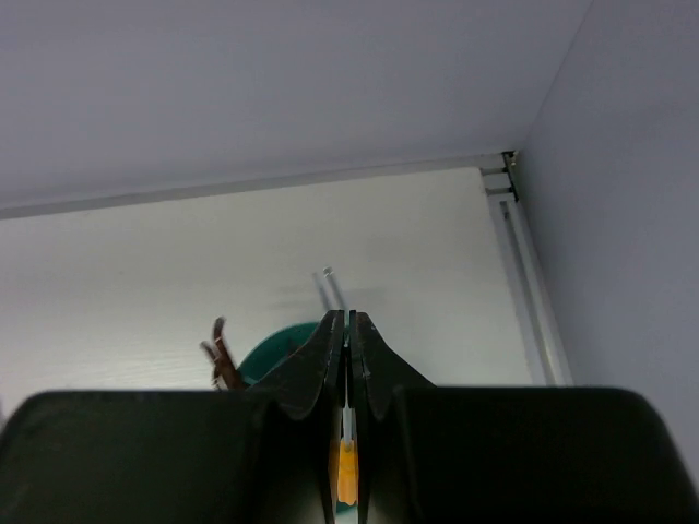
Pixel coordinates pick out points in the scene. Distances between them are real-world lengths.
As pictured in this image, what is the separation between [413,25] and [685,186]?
0.804ft

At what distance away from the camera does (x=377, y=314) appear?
1.506 feet

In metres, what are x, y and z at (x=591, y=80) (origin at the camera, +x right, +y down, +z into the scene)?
(0.218, -0.160, 0.377)

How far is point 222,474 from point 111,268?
0.539m

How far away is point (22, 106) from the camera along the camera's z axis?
41.0 cm

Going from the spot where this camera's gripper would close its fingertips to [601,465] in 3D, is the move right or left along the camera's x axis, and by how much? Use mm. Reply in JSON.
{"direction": "right", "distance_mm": 18}

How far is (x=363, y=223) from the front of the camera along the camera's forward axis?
50.3 centimetres

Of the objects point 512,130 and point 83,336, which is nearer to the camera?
point 83,336

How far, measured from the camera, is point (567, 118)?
421mm

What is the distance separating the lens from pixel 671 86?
0.290 metres

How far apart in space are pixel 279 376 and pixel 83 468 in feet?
0.191

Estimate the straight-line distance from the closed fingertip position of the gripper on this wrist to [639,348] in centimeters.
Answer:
31.9

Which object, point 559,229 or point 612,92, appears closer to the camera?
point 612,92

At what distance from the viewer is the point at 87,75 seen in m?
0.387

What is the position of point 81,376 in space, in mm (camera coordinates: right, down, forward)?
(-280, 123, 452)

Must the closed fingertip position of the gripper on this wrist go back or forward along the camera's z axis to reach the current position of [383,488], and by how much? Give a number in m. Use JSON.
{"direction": "back", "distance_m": 0.108}

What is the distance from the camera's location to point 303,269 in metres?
0.485

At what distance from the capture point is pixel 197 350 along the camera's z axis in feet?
1.493

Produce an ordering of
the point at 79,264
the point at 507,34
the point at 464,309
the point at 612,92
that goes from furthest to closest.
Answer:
1. the point at 79,264
2. the point at 464,309
3. the point at 507,34
4. the point at 612,92

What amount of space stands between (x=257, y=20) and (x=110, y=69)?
14.4 centimetres

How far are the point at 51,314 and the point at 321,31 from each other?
1.380ft

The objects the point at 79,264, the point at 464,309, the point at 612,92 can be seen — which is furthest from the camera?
the point at 79,264

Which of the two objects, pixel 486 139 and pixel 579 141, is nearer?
pixel 579 141

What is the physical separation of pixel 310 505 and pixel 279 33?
1.268ft

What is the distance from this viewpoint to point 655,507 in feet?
0.095

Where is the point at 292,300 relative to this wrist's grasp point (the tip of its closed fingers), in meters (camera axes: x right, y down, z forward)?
(-0.058, 0.023, 0.322)

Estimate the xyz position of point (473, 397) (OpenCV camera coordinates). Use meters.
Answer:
(0.010, 0.011, 0.034)
